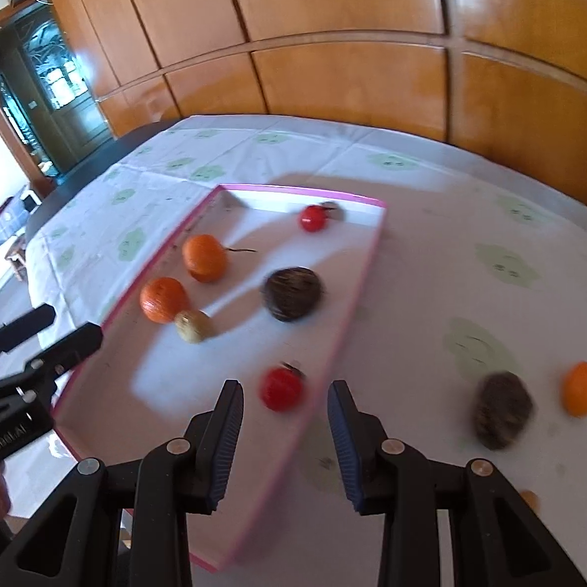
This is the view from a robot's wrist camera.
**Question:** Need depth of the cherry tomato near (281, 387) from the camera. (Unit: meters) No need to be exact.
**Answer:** 0.18 meters

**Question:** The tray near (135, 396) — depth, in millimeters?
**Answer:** 216 millimeters

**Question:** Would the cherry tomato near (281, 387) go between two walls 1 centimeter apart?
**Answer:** No

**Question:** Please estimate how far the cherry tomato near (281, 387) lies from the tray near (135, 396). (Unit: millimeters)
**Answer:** 126 millimeters

